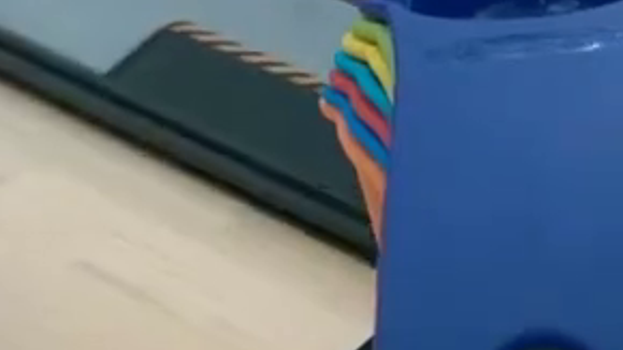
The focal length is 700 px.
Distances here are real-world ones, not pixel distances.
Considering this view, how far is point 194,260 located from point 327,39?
143.2 centimetres

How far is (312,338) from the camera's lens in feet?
0.993

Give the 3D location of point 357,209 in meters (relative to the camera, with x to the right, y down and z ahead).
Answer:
(0.022, 0.016, 0.325)

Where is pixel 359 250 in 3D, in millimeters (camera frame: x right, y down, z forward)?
(23, 35, 326)

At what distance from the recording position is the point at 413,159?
0.253 feet

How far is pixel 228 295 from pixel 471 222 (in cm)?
25.5

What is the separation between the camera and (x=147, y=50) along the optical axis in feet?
5.524

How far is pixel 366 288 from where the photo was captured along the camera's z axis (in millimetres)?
317

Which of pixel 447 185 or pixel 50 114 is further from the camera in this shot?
pixel 50 114

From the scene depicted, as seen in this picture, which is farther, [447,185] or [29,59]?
[29,59]

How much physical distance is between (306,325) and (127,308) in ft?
0.246

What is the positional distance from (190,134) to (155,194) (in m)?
0.033

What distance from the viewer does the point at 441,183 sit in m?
0.075

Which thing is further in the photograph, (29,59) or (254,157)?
(29,59)

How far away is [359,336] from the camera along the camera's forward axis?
11.91 inches

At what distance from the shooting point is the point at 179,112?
36.3cm

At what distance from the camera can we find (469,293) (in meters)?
0.068

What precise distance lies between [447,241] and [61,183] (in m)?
0.312

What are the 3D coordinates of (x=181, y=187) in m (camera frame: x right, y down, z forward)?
(-0.060, 0.007, 0.354)

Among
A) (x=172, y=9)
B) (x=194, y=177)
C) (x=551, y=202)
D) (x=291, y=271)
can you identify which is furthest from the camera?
(x=172, y=9)

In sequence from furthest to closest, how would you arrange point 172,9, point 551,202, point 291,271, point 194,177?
point 172,9
point 194,177
point 291,271
point 551,202

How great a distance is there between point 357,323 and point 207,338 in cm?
6.3

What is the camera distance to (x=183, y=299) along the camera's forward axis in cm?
31.6
